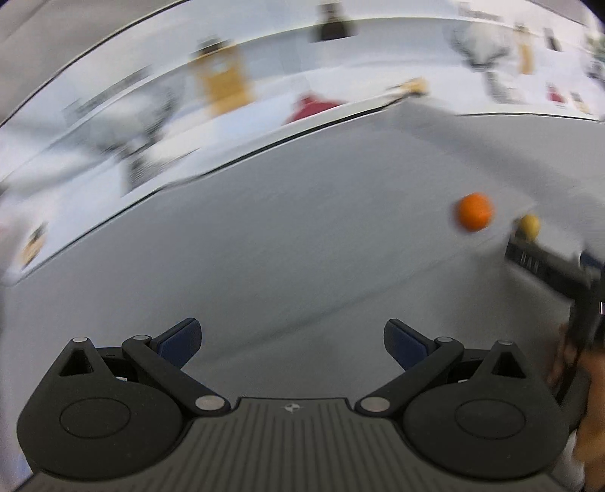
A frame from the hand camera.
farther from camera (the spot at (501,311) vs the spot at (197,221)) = The spot at (197,221).
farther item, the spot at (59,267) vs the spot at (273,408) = The spot at (59,267).
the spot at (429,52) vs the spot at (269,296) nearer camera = The spot at (269,296).
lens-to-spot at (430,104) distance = 294mm.
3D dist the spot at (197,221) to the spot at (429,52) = 443mm.
